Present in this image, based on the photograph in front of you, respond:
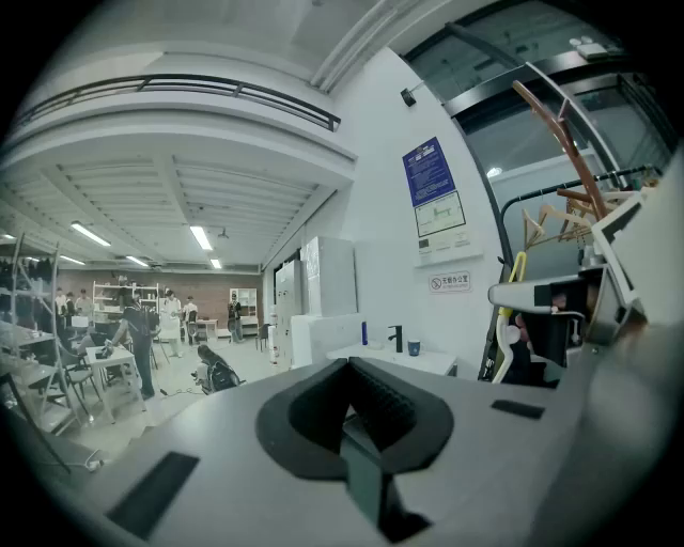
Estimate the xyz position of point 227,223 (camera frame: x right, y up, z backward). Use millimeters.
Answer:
(-2289, 1006, -2660)

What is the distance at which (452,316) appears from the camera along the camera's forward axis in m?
0.804

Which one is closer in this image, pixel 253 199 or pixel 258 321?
pixel 253 199

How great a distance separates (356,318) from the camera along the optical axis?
4.336ft

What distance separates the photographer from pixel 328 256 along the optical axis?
4.441ft

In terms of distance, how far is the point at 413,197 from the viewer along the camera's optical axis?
989mm

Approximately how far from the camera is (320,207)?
2.203 m

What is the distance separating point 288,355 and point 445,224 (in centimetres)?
208.1

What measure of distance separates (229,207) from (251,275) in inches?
134.14

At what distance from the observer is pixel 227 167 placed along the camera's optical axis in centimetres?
141.2

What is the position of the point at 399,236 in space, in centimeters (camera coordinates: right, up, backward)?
(40.0, 28.5, -113.3)

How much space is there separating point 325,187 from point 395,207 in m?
1.180

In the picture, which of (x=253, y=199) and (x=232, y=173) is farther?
(x=253, y=199)

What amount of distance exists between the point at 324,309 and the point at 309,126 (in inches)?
66.77

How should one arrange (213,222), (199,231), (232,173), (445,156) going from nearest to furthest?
1. (445,156)
2. (232,173)
3. (199,231)
4. (213,222)

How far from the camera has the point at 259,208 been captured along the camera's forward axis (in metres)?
2.394

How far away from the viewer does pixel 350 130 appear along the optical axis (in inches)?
65.23

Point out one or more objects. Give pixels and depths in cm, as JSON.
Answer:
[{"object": "cup", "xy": [414, 347], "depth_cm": 86.9}]
